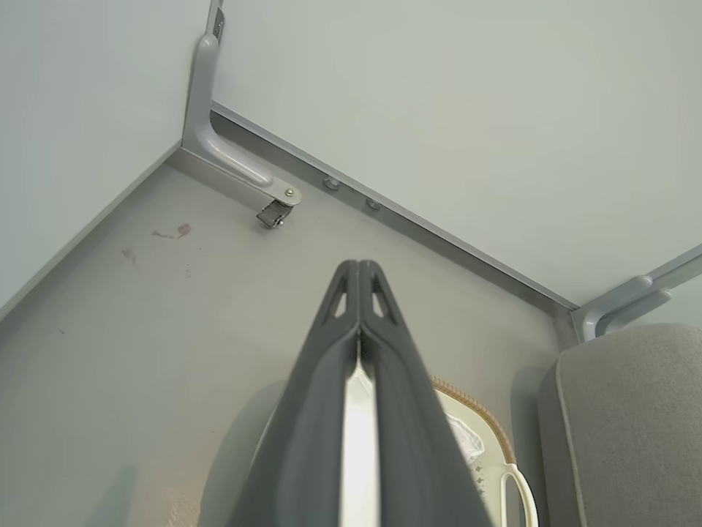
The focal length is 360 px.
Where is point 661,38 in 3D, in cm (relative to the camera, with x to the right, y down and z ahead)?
(42.0, -30.3, 44.7)

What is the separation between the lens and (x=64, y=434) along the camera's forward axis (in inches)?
14.65

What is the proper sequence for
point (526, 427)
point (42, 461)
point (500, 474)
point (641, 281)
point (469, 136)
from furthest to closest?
point (641, 281) → point (526, 427) → point (469, 136) → point (500, 474) → point (42, 461)

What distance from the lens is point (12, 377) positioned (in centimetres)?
37.5

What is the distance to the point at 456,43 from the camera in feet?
1.650

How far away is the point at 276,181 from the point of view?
615mm

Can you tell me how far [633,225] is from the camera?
665 millimetres

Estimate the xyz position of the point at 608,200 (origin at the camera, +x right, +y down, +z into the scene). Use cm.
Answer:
(47.3, -11.5, 64.0)

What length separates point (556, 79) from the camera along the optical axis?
1.679 ft

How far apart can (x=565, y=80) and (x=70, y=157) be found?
2.090 ft

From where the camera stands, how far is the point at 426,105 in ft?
1.895

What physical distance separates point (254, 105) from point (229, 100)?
0.154 feet

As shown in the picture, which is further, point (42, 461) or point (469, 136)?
point (469, 136)

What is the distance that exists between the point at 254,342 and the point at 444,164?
449 mm

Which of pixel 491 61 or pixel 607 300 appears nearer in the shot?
pixel 491 61

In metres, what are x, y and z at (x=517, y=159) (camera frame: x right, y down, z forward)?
(0.293, -0.183, 0.616)

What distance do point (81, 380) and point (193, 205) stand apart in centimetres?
31.0

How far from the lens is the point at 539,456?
65.0cm

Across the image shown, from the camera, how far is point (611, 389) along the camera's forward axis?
518mm

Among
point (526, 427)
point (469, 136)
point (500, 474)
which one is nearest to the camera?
point (500, 474)

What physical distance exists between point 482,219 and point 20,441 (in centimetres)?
76.4

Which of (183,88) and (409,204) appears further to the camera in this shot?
(409,204)

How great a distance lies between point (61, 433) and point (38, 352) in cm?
9.8
